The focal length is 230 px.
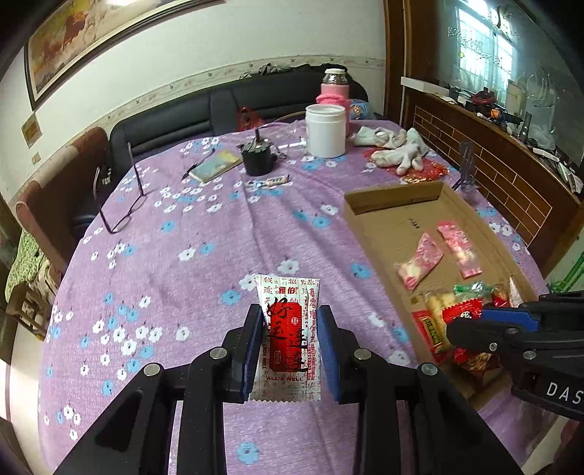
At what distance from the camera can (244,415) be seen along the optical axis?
6.50 inches

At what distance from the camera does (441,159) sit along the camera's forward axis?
1.375ft

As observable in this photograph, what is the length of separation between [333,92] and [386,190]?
31.2cm

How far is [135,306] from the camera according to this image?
0.816 feet

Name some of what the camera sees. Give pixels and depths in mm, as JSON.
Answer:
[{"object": "white jar", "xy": [325, 130], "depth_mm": 397}, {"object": "pink bottle", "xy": [334, 88], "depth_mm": 416}, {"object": "box", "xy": [387, 199], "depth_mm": 314}, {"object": "black sofa", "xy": [219, 106], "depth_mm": 1149}, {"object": "purple floral tablecloth", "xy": [204, 263], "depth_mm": 288}, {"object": "notebook", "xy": [215, 166], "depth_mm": 458}]

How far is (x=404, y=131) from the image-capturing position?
1.326ft

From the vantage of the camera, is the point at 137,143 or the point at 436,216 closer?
the point at 436,216

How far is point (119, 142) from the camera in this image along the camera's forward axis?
110.7cm

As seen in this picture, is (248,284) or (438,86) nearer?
(248,284)

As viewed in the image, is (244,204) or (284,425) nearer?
(284,425)

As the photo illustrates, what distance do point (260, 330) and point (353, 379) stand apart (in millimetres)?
51

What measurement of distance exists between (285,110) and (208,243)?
1.305 m

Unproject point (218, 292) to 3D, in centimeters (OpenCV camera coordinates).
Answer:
(-8.5, 4.9, 25.7)

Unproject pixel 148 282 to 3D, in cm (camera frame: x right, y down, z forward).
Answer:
(-19.9, 4.4, 27.1)

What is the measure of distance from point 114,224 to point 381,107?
1900mm

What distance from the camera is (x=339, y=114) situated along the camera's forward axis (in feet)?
1.230

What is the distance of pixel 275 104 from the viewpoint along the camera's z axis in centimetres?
121.6

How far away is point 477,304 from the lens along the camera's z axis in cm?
10.6
